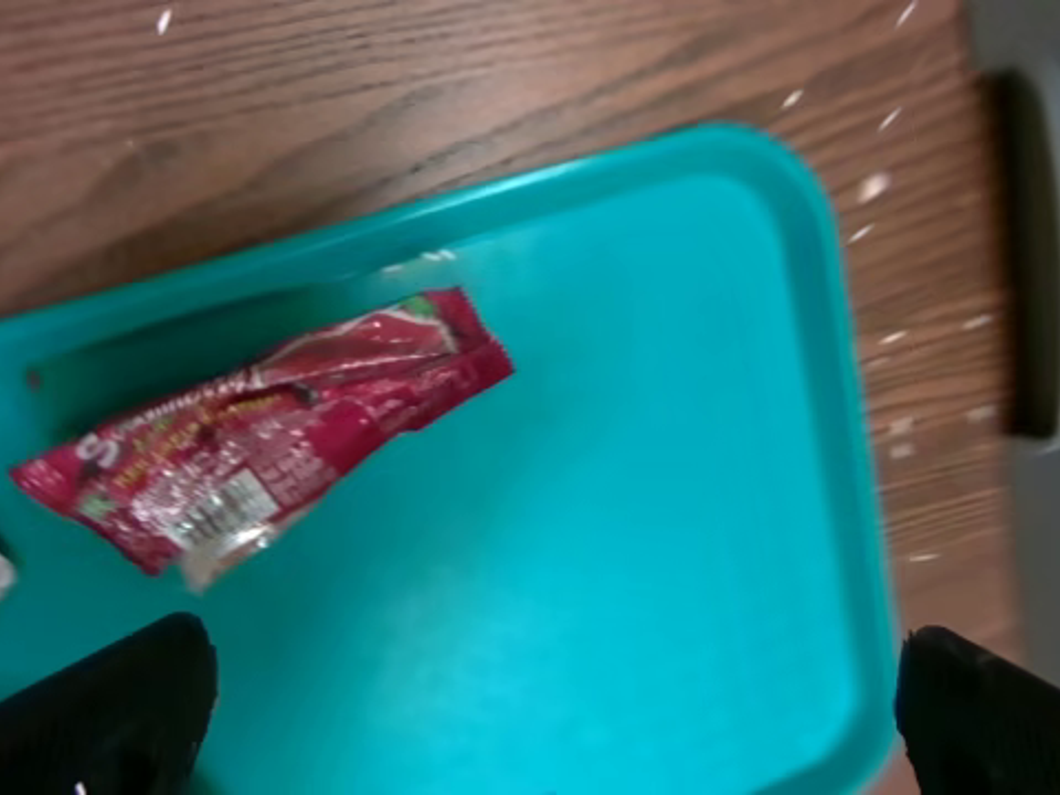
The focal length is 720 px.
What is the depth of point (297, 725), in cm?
26.3
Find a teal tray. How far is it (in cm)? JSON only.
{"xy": [568, 608], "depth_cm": 28.0}
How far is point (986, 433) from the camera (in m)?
0.316
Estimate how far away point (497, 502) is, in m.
0.263
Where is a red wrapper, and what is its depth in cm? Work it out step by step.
Pixel: (195, 473)
Opposite edges: (98, 531), (493, 339)
Size in the image = sqrt((493 - 98)**2 + (531 - 339)**2) = 439 px
Physical size ~ 13.2 cm
Distance from the camera = focal length * physical size / size in the image = 720 * 13.2 / 439 = 21.6 cm
